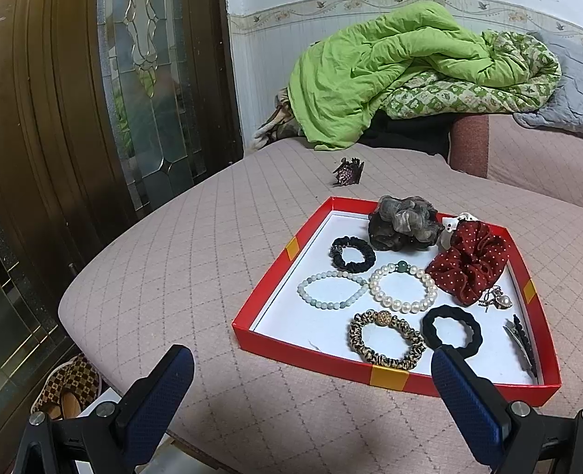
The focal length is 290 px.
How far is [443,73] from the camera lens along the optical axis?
0.622 metres

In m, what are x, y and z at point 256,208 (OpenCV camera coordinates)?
(-0.059, -0.049, 0.477)

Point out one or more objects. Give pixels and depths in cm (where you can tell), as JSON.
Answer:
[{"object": "patterned slipper", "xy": [67, 383]}, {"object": "green quilt", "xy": [390, 61], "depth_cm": 65.9}, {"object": "wooden glass door", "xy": [83, 108]}, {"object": "red-walled tray", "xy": [306, 354], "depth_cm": 19.0}, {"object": "pale bead bracelet", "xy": [332, 289]}, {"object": "leopard scrunchie", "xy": [385, 339], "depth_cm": 21.3}]

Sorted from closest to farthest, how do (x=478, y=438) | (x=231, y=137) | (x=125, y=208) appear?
(x=478, y=438)
(x=125, y=208)
(x=231, y=137)

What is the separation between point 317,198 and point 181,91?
77.9cm

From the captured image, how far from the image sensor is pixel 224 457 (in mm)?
157

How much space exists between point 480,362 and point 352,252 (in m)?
0.188

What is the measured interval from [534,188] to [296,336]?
29.03 inches

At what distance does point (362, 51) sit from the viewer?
687 millimetres

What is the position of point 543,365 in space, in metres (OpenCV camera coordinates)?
(0.206, 0.100, 0.146)

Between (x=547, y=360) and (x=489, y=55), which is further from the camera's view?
(x=489, y=55)

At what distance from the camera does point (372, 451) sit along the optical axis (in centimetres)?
14.4

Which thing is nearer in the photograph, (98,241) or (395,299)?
(395,299)

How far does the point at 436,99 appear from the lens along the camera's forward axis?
615mm

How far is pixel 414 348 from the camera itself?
195 mm

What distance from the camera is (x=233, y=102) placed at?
43.91 inches

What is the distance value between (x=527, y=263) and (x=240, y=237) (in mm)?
404

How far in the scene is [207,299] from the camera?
28.9 cm
